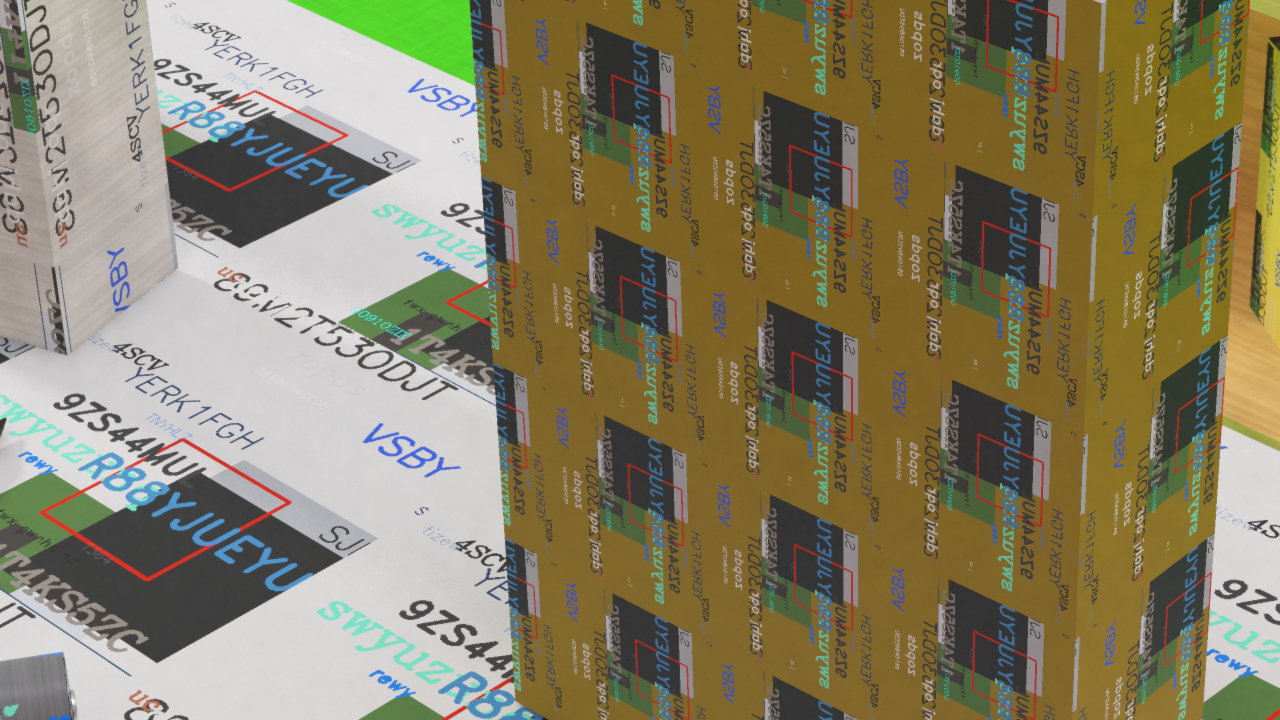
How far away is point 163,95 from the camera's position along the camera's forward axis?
4.291ft

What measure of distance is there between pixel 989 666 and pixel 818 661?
5.9 cm

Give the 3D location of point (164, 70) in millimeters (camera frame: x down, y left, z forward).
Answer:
(-110, 181, 1326)

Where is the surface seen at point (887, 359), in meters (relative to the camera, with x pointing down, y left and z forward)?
(0.000, -0.058, 0.816)

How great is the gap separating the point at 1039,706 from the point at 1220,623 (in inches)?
7.45

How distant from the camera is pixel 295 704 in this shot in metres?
0.987

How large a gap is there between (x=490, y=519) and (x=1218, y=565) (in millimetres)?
220

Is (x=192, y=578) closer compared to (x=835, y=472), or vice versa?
(x=835, y=472)

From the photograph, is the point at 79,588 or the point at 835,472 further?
the point at 79,588

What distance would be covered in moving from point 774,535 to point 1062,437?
10.9 cm

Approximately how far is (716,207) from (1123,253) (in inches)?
4.43

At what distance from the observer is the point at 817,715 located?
0.890 meters

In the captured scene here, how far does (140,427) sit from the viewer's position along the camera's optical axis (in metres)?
1.113

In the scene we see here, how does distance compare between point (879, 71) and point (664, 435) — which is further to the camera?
point (664, 435)

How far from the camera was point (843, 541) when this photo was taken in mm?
854

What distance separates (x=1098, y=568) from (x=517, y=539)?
199 mm

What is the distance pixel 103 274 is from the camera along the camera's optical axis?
1.158 metres

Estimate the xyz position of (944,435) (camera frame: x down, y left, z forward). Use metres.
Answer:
(0.018, -0.071, 0.813)

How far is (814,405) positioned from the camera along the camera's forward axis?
84.1 centimetres

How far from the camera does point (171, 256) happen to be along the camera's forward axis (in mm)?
1191

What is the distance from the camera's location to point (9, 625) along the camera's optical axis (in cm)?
102.3

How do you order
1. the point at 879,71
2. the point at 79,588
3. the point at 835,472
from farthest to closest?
the point at 79,588 > the point at 835,472 > the point at 879,71

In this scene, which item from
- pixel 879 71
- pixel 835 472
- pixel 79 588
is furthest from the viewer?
pixel 79 588
